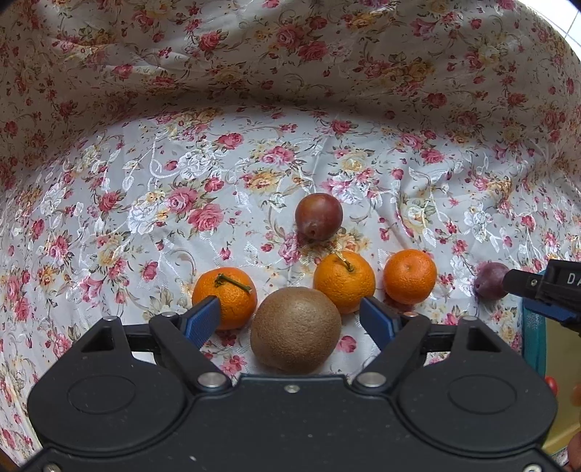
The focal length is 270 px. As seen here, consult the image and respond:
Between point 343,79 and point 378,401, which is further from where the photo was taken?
point 343,79

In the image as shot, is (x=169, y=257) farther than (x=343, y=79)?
No

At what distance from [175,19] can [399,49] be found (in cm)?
23.3

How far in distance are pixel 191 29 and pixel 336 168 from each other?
20.9cm

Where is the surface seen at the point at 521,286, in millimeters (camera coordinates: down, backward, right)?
(34, -134, 156)

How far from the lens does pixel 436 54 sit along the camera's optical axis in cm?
20.5

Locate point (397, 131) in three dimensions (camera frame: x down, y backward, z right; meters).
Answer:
(-0.118, -0.272, 0.118)

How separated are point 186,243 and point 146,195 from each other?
67mm

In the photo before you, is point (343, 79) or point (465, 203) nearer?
point (465, 203)

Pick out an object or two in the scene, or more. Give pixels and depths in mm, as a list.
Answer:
- floral cloth [182,163]: 233 mm
- dark red plum [319,222]: 186 mm
- brown kiwi [295,330]: 140 mm

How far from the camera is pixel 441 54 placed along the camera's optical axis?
0.203 metres

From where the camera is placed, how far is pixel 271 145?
9.74 inches

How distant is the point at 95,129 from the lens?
0.253 metres

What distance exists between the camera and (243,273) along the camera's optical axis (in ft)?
0.588

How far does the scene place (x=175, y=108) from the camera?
26.4 centimetres

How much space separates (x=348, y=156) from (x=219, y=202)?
12.7cm

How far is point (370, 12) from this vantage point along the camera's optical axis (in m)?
0.185

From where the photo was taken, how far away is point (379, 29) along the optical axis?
0.644ft
